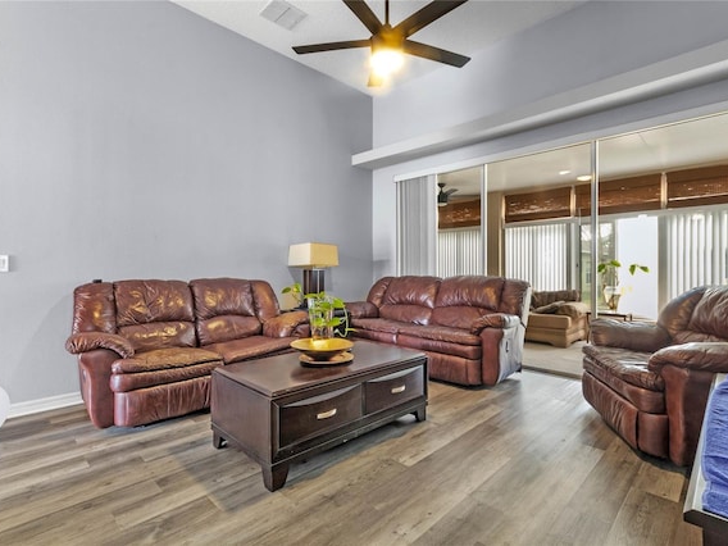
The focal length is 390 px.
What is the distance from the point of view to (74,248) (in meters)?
3.47

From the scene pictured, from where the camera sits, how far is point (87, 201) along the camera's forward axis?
11.6 feet

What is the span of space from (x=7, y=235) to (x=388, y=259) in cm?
440

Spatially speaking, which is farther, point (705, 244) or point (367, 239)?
point (367, 239)

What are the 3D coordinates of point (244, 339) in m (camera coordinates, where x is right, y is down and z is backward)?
(-1.16, 0.64, -3.77)

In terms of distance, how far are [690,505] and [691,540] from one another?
1.27 metres

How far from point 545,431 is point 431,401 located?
94cm

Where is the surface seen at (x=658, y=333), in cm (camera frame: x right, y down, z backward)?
(222, 46, -288)

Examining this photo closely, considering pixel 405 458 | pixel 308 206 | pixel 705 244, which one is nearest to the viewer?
pixel 405 458

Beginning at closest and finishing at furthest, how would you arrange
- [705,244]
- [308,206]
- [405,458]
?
[405,458] < [705,244] < [308,206]

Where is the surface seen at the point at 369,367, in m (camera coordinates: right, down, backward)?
(0.04, 0.60, -2.47)

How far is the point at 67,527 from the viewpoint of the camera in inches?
67.8

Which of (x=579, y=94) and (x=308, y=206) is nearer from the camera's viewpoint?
(x=579, y=94)

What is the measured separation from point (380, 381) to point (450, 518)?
3.08ft

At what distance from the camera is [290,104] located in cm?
513

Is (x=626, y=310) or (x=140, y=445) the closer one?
(x=140, y=445)

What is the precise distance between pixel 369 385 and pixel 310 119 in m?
4.13

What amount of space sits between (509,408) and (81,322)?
3.47 meters

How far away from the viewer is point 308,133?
534 centimetres

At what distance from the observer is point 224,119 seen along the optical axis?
14.7ft

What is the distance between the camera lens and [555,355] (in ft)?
16.1

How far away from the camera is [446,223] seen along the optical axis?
549 centimetres

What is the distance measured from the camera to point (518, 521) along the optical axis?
172cm
